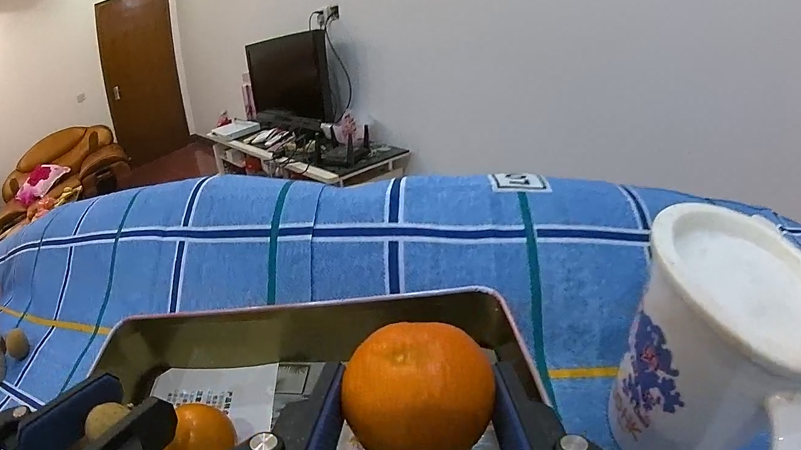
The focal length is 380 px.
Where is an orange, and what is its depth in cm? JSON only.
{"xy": [419, 390], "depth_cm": 9.5}
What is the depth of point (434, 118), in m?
1.326
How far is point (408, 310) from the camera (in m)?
0.172
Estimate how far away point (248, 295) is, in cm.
21.6
